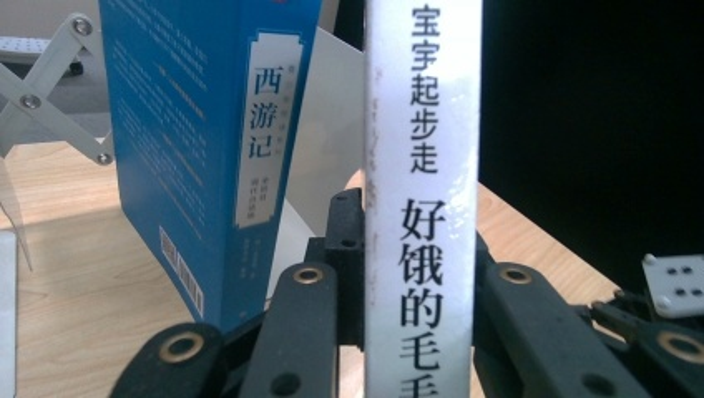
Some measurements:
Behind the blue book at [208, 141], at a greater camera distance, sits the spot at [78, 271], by 0.104 meters.
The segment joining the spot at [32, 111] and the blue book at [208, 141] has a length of 0.177 meters.
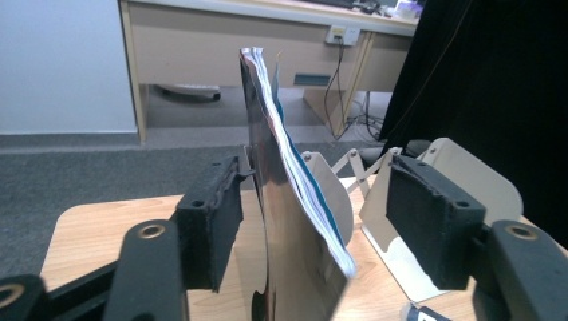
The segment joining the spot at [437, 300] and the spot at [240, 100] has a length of 1.928 meters.
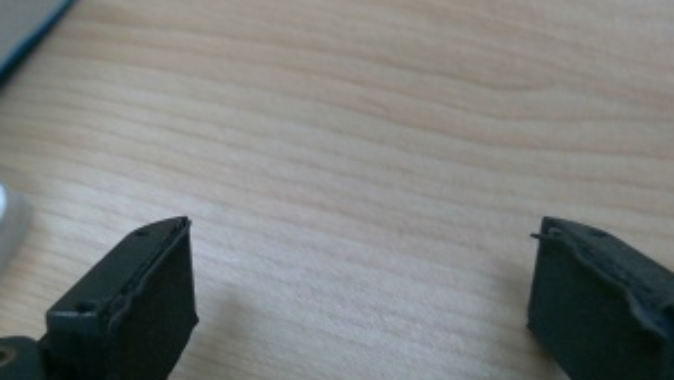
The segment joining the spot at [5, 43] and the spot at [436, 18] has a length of 0.127 meters.
